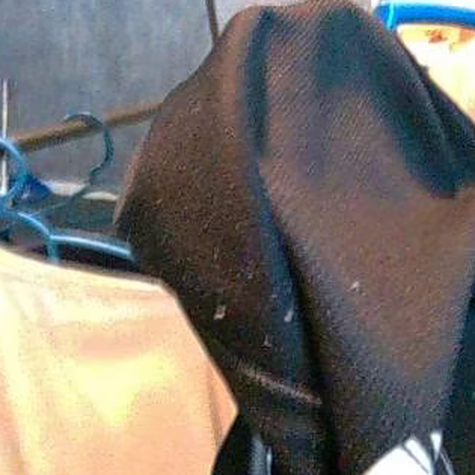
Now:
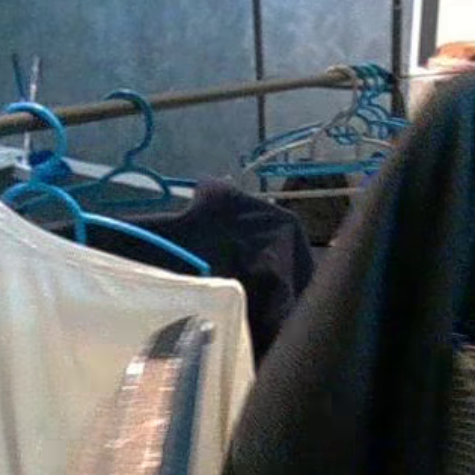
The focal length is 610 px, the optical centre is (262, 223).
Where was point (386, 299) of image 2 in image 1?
moved
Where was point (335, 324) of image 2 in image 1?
moved
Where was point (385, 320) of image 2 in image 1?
moved
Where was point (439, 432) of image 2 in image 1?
on the gripper
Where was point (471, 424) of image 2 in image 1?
on the gripper
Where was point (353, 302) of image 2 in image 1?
moved
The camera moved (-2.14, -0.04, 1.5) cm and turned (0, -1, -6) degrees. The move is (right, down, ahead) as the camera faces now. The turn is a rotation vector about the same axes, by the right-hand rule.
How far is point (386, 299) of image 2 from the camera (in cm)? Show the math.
Match in image 1: it moved, so can't triangulate
Depth by eye ≈ 9.7 cm
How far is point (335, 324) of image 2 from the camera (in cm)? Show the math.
Match in image 1: it moved, so can't triangulate
Depth by eye ≈ 9.3 cm
